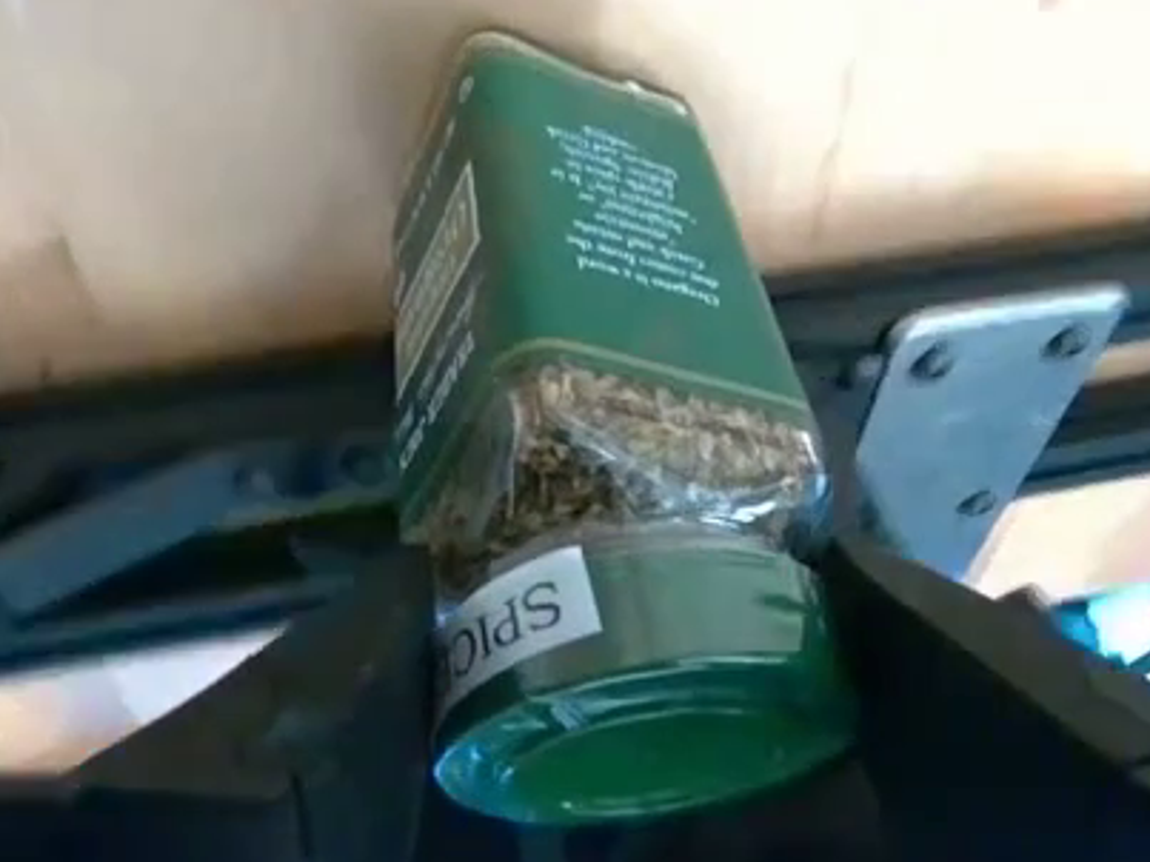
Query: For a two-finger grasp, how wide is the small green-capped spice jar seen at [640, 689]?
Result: 3.8 cm.
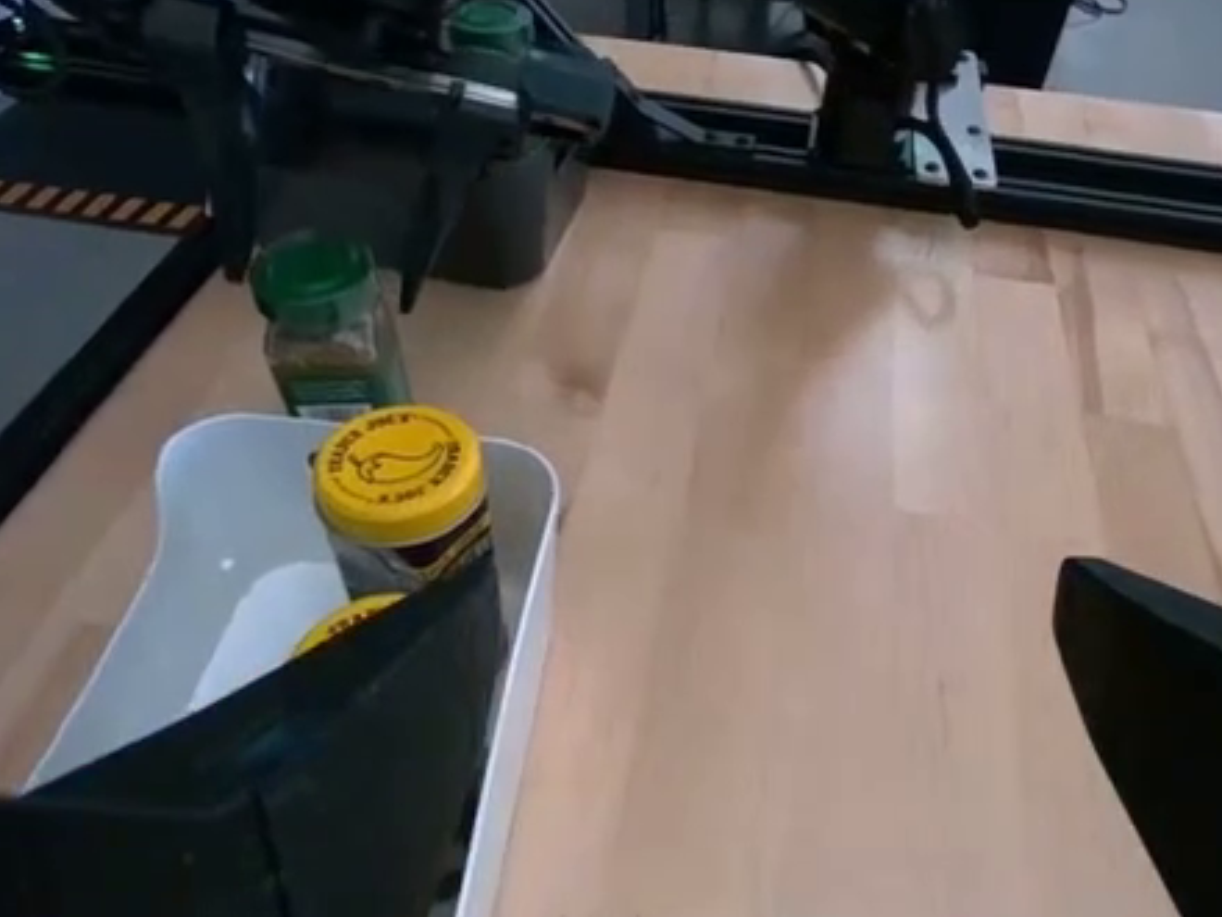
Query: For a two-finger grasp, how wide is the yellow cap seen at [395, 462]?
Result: 4.8 cm.
